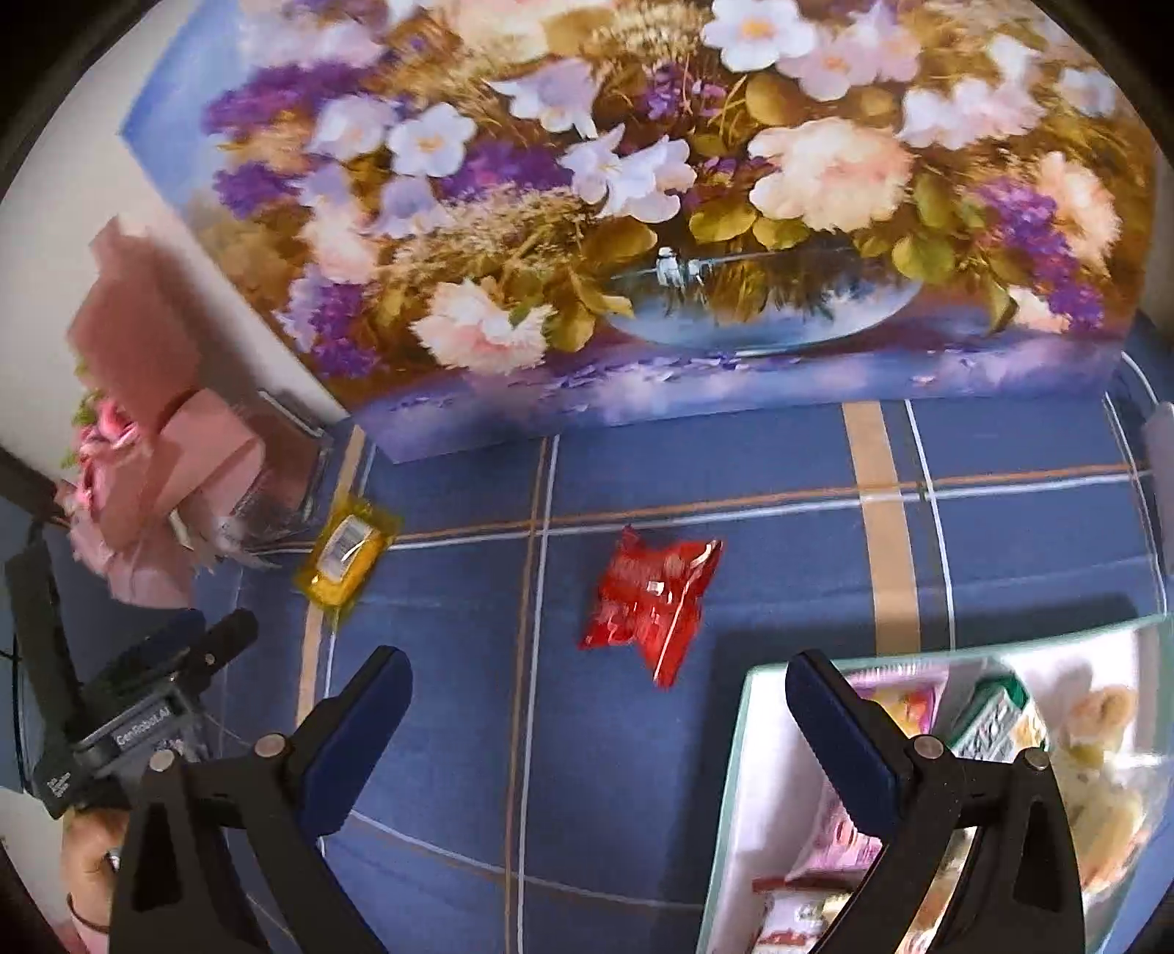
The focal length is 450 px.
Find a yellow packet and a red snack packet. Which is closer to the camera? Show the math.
Yellow packet: pixel (356, 531), depth ≈ 30.6 cm
Red snack packet: pixel (650, 591), depth ≈ 19.5 cm
Compare the depths: 19.5 < 30.6
Closer to the camera: red snack packet
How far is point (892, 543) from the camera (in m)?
0.203
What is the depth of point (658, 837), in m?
0.193
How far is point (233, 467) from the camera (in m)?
0.228
